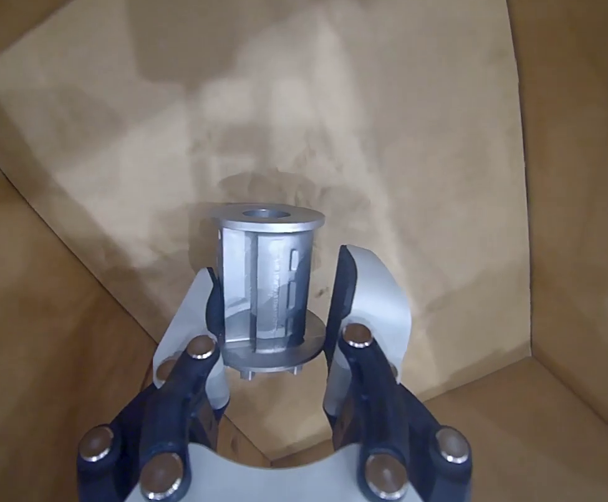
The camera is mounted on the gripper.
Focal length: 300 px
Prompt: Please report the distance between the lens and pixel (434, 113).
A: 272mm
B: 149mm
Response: B

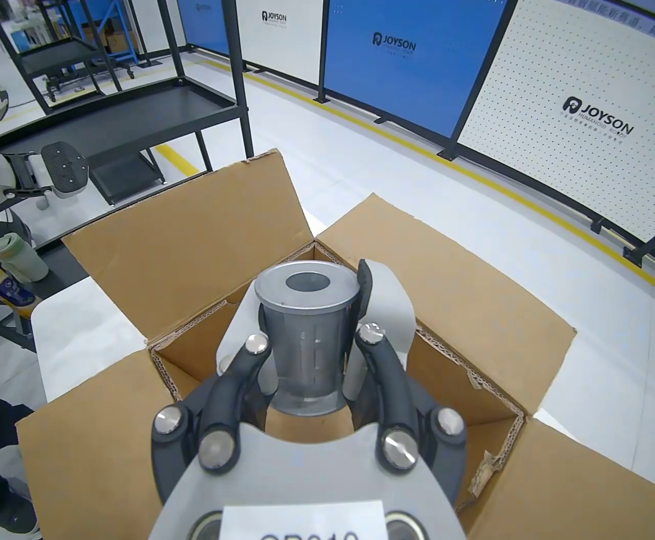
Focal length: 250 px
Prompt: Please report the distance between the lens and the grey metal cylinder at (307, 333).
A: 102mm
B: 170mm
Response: A

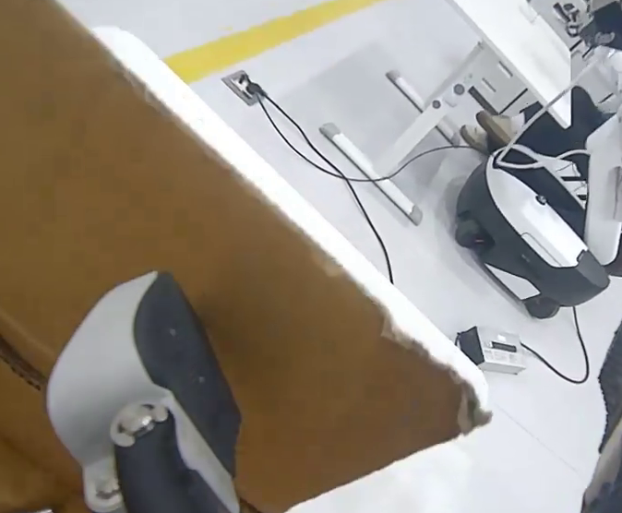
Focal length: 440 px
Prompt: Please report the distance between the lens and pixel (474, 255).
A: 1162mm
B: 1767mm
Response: B

